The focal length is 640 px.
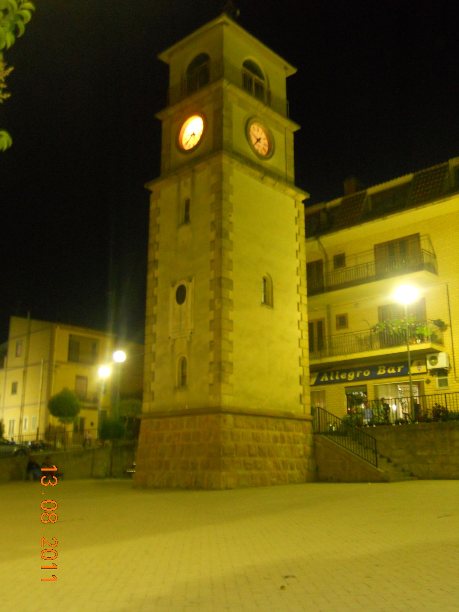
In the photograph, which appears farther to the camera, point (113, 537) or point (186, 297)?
point (186, 297)

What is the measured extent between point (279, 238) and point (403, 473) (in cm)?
906

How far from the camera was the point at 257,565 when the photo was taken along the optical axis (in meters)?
7.46

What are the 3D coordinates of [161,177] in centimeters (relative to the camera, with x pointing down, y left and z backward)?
(-476, 252, -2348)

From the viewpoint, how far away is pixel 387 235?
29.9 metres

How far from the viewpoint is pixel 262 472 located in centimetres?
1970

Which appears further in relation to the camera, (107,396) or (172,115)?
(107,396)

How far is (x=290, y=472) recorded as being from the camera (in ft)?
67.8

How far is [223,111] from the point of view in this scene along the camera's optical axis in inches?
864

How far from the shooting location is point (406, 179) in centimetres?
3008

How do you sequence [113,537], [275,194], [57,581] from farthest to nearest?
[275,194], [113,537], [57,581]

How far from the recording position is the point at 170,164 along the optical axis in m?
23.8

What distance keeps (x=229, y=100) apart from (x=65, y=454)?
54.8ft

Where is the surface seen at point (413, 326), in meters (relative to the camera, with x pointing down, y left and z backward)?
(0.84, -7.72, -26.70)

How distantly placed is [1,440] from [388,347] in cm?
2357

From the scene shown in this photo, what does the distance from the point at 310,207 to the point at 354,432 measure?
50.0 feet

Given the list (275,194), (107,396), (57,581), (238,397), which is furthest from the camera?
(107,396)

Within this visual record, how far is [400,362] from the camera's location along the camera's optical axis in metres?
27.7

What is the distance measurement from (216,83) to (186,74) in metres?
2.72

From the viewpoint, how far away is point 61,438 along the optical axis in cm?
3966

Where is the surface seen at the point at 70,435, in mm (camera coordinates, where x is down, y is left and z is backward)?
(8881, 10869, -43469)

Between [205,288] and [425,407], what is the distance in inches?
405

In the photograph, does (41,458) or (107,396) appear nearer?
(41,458)
